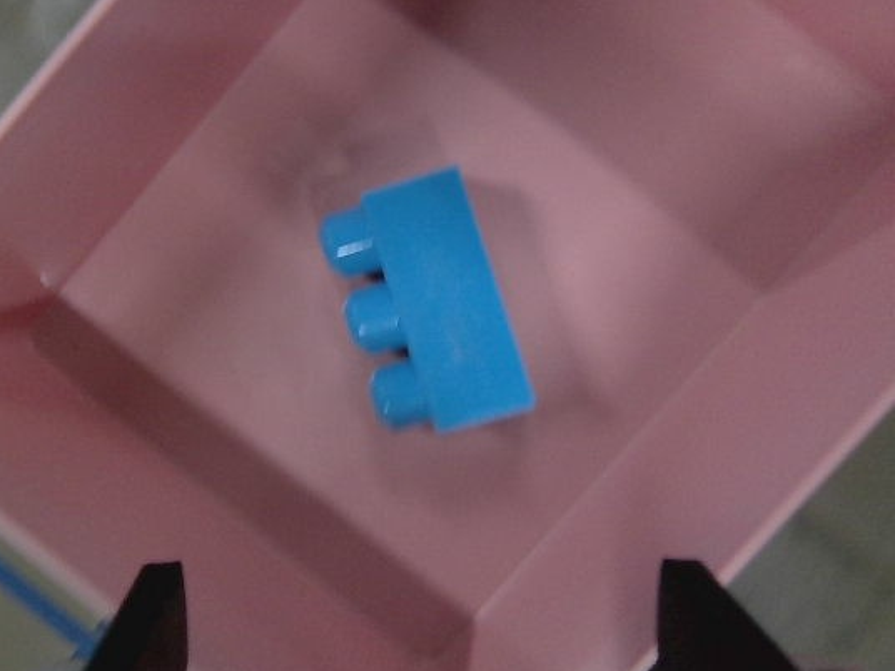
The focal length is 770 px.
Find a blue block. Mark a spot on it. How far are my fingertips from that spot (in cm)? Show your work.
Where the fingertips would meet: pixel (425, 571), depth ~ 16.0 cm
Blue block: pixel (429, 302), depth ~ 28.3 cm
Forward = object depth - fingertip depth = 28.3 - 16.0 = 12.3 cm
Right of the fingertips ~ 1.1 cm
Down from the fingertips ~ -5.4 cm
Distance = sqrt(forward**2 + right**2 + down**2) = sqrt(12.3**2 + 1.1**2 + (-5.4)**2) = 13.5 cm
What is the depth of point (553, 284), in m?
0.31
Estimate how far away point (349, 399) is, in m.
0.32
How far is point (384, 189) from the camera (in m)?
0.28
